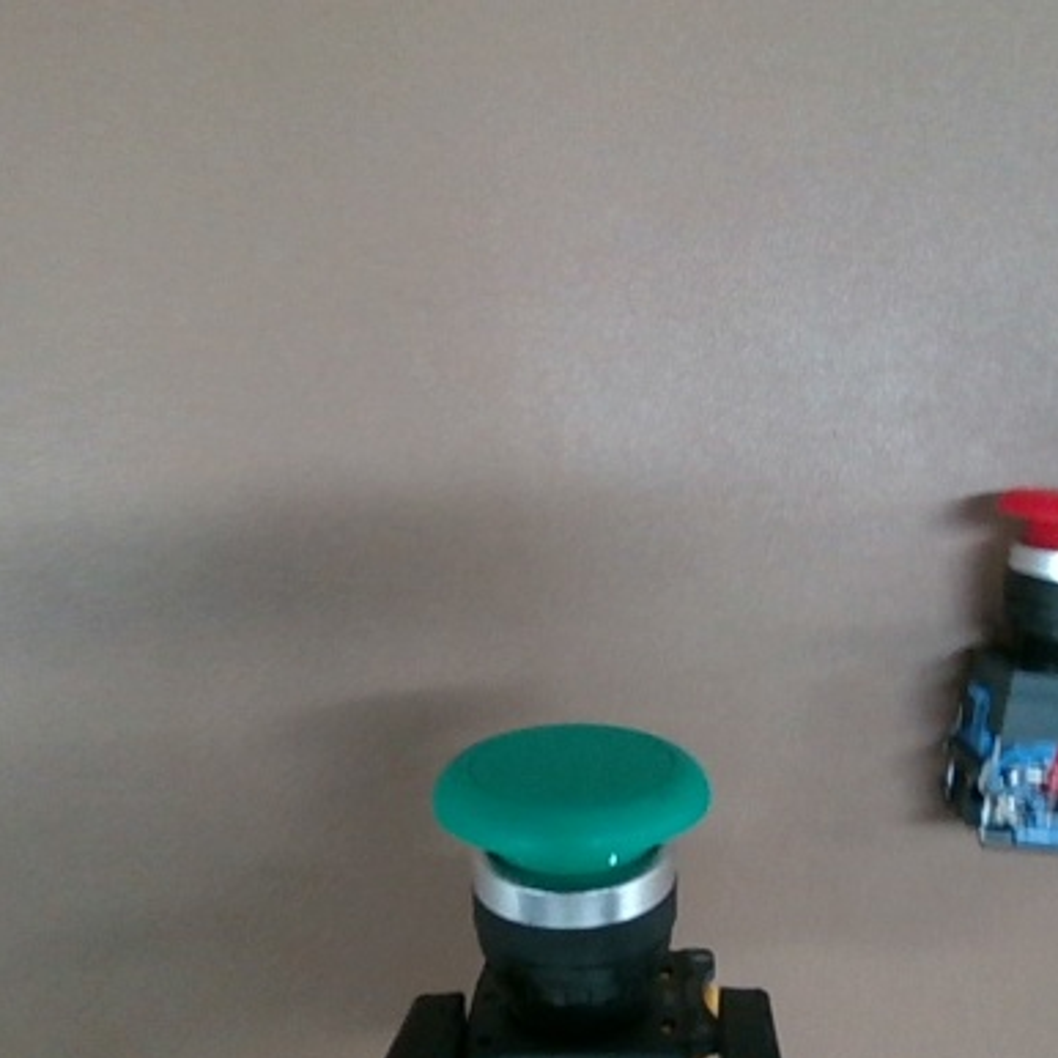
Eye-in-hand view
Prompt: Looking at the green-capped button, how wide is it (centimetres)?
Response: 3.6

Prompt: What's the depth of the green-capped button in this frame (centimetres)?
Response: 13.9

